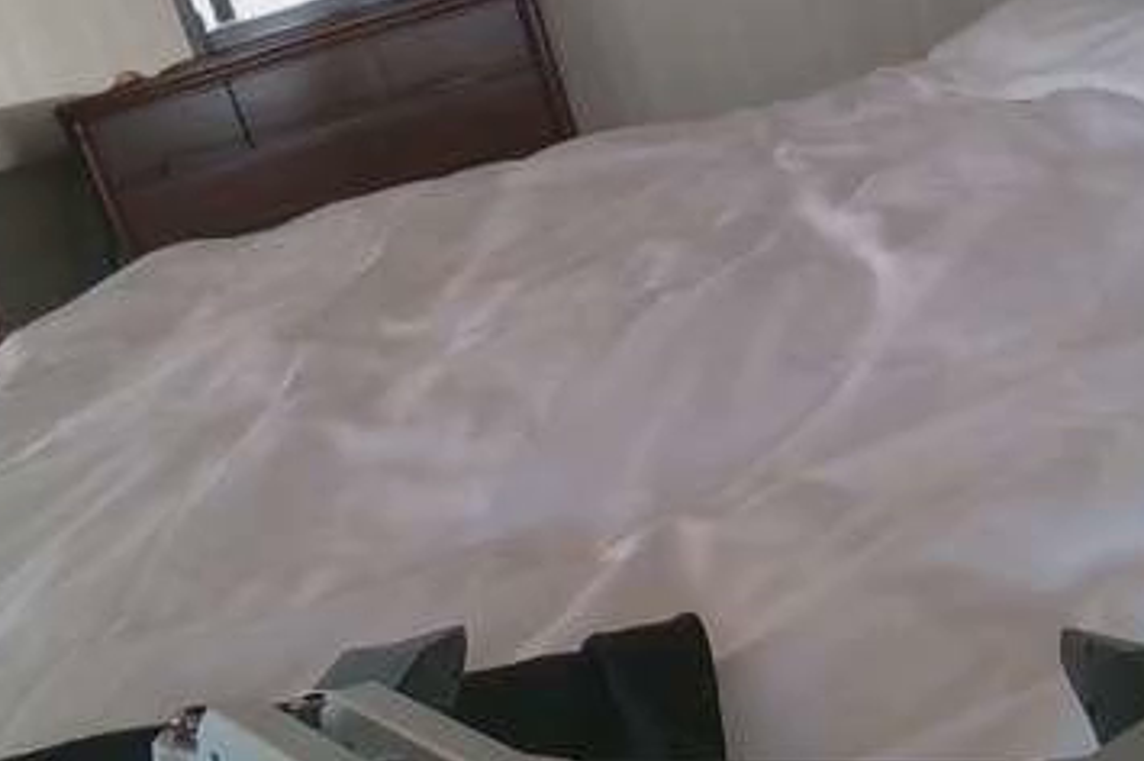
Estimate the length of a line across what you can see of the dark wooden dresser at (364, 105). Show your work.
Physical span ≈ 111.6 cm
Edge pixels: (97, 184), (548, 52)
Span in pixels = √((548 − 97)² + (184 − 52)²) = 470 px
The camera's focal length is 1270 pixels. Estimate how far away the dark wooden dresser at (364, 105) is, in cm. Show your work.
Depth = focal length × physical span / span in pixels = 1270 × 111.6 / 470 = 301.6 cm
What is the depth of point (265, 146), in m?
3.000
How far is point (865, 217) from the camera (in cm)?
83.9
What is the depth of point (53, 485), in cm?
73.8
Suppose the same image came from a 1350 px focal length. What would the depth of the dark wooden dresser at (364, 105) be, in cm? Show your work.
Depth = focal length × physical span / span in pixels = 1350 × 111.6 / 470 = 320.6 cm
